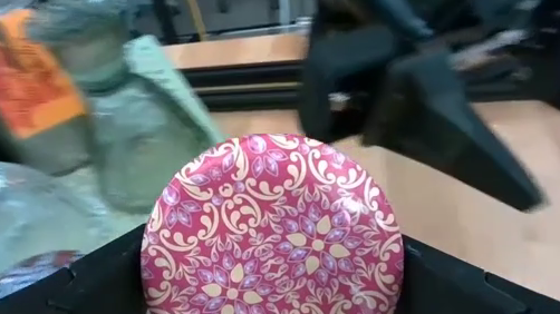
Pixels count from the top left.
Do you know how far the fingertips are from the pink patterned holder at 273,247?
The separation between the fingertips and the pink patterned holder at 273,247 measures 2.7 cm.
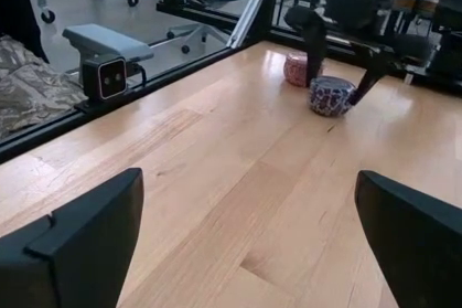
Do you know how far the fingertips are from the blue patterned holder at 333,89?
The separation between the fingertips and the blue patterned holder at 333,89 measures 39.3 cm.
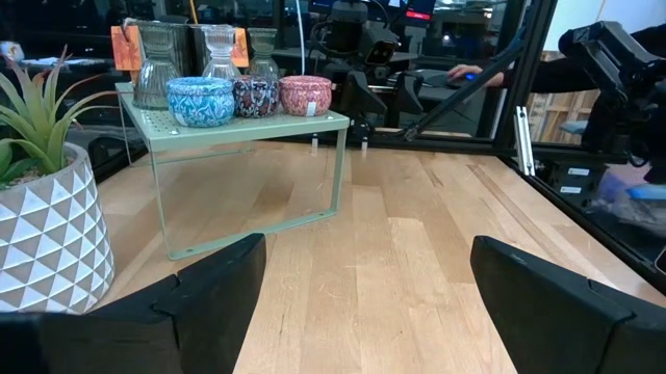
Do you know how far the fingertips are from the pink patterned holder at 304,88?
The separation between the fingertips and the pink patterned holder at 304,88 measures 30.4 cm.
